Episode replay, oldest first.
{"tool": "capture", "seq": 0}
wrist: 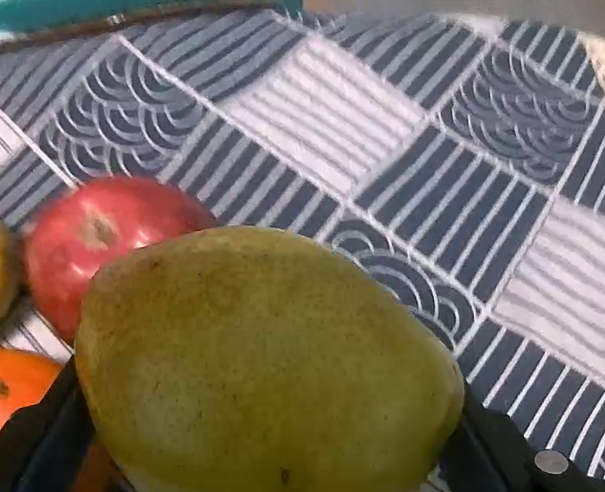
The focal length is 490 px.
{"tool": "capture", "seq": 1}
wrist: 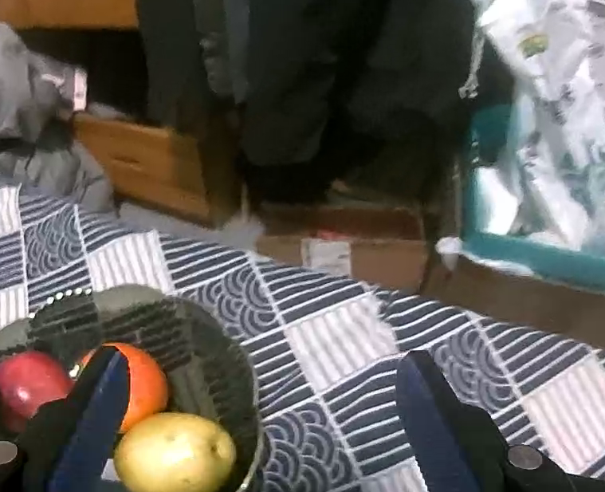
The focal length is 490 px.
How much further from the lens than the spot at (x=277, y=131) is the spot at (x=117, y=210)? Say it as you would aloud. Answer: Forty-three centimetres
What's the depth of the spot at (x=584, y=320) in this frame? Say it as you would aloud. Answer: Fifty-two centimetres
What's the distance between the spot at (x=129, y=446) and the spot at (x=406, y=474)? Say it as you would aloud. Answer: Eighteen centimetres
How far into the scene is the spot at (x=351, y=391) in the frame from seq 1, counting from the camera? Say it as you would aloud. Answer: Thirty-three centimetres
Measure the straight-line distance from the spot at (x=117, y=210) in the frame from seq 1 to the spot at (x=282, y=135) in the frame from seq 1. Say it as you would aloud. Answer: Fifty-seven centimetres
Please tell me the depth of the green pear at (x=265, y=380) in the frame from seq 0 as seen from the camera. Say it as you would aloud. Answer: Eight centimetres
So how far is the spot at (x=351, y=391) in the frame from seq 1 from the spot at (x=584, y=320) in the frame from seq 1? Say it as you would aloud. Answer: Thirty-six centimetres
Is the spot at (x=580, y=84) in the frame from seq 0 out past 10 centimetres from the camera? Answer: Yep
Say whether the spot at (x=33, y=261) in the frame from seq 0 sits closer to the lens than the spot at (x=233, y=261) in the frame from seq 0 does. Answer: Nope
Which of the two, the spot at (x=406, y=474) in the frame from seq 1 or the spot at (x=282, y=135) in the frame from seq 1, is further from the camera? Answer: The spot at (x=282, y=135) in the frame from seq 1
